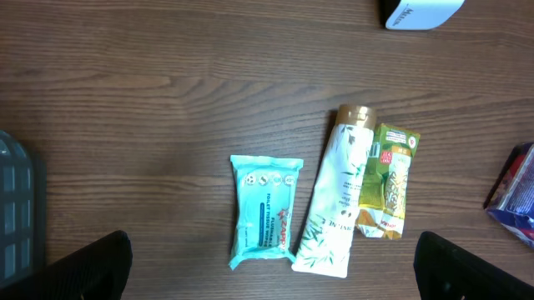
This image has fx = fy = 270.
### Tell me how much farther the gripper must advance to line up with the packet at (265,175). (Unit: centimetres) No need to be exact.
20

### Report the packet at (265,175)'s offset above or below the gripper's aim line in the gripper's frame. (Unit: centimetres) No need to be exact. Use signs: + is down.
9

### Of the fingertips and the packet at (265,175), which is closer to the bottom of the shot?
the fingertips

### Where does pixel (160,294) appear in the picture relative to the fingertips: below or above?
below

